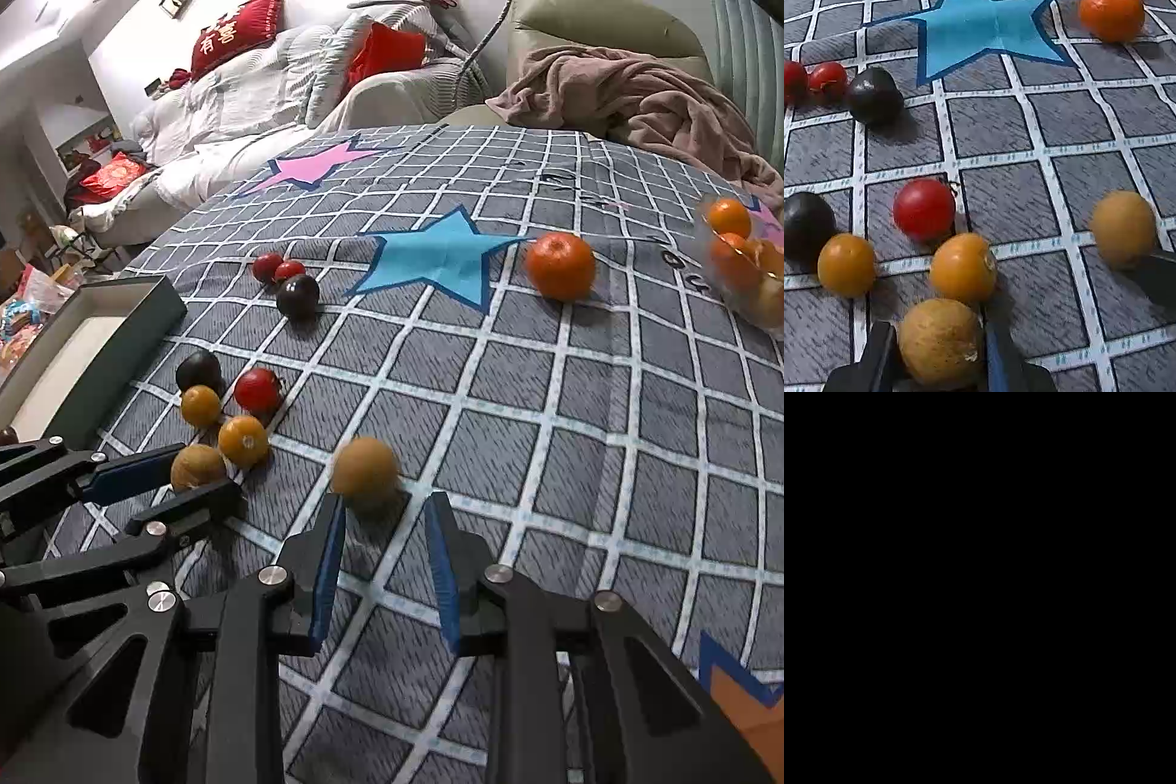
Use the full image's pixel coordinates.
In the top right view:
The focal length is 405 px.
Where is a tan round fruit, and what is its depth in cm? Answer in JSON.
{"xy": [943, 342], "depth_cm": 10.8}
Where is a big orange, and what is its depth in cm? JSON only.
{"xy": [1111, 11], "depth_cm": 18.7}
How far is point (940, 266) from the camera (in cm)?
12.5
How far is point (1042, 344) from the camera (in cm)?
12.5
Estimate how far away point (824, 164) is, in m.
0.174
